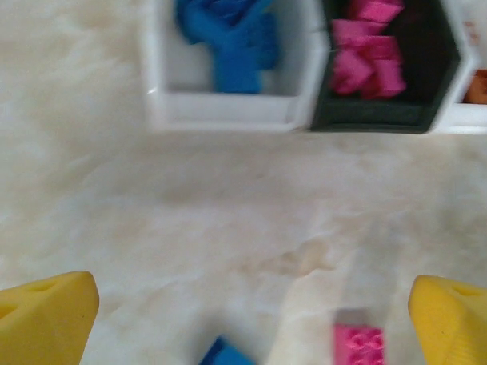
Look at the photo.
Gripper should approach the white tray seen at (232,113). Up or down in the image? Up.
Taking the black tray seen at (368,116) as the fixed target, in which direction, right or left, must the white tray seen at (232,113) travel within the frame? Right.
Would moving the gripper ahead by 7.7 cm carry its fingertips past the white tray seen at (232,113)? Answer yes or no. No.
